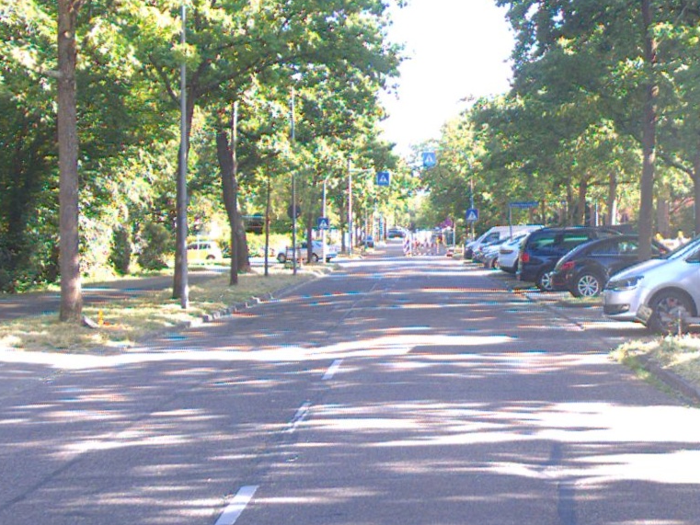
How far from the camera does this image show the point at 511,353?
796 inches

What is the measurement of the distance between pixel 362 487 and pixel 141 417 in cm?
520

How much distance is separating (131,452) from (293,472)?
2108 millimetres

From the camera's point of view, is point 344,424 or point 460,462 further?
point 344,424

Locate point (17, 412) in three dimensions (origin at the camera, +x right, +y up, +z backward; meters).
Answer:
(-3.37, -1.45, -15.45)

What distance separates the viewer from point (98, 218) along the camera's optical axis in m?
57.5

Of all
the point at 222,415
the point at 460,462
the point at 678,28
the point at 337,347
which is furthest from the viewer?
the point at 678,28

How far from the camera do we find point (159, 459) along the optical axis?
11.3 m

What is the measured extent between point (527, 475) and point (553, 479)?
0.26m

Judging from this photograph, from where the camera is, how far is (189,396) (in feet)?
52.9

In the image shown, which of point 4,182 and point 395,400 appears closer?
point 395,400

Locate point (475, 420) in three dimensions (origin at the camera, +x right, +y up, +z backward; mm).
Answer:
(1073, -1297, -12730)

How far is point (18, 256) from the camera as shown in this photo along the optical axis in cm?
4460

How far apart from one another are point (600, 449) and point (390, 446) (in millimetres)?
1603

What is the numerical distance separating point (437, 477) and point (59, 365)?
1240cm

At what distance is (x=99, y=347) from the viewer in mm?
24433

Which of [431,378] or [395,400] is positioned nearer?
[395,400]

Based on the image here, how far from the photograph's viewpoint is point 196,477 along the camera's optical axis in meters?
10.4

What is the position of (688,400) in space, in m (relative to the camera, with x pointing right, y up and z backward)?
(3.28, -1.27, -14.22)

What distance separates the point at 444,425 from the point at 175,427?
251cm

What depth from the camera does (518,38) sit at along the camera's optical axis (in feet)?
119

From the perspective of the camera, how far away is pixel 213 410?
1456 centimetres

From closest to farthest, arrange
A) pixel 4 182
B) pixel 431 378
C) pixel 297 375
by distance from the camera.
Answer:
1. pixel 431 378
2. pixel 297 375
3. pixel 4 182
